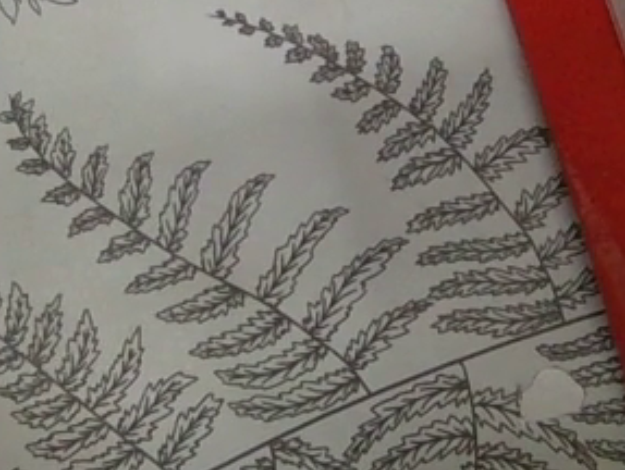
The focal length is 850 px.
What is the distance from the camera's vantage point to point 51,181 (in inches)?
4.11

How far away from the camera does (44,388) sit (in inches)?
4.09

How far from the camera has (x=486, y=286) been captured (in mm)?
104

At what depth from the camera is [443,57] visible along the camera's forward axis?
0.105m

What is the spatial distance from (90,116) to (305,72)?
28 millimetres

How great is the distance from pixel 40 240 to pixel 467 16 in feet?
0.197

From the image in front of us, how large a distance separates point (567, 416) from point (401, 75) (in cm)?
4.5

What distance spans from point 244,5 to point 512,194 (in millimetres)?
41

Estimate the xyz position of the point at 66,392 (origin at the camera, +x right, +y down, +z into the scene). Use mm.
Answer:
(-30, 19, 104)

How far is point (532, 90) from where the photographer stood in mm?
104

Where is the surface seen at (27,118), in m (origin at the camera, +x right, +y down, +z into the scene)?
(-0.036, -0.015, 0.105)

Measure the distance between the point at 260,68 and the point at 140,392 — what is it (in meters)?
0.042

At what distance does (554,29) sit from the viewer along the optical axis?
0.104 meters

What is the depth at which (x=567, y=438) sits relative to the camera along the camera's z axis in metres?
0.103

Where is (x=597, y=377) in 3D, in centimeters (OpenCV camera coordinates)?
(3.4, 1.7, 10.4)

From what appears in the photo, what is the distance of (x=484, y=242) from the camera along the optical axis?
10.4 cm

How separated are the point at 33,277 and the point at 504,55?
0.211 ft

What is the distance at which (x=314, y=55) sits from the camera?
0.343 feet
